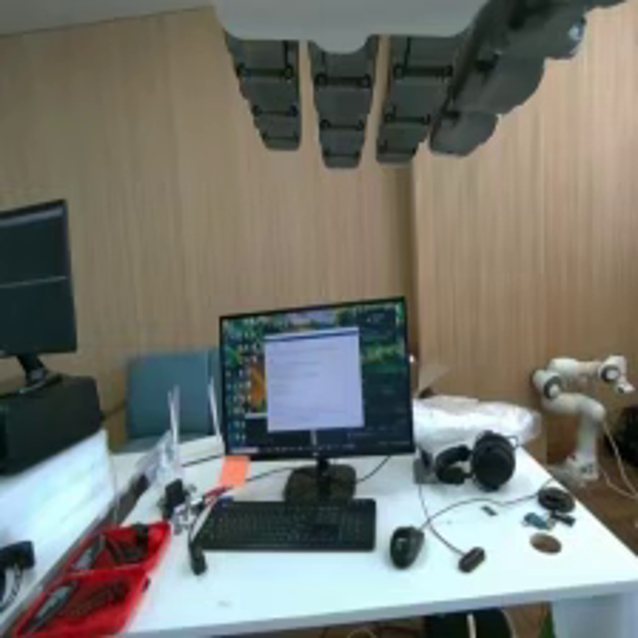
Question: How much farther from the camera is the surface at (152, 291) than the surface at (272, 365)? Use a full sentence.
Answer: The front-to-back separation from the surface at (272, 365) back to the surface at (152, 291) is 1.70 metres.

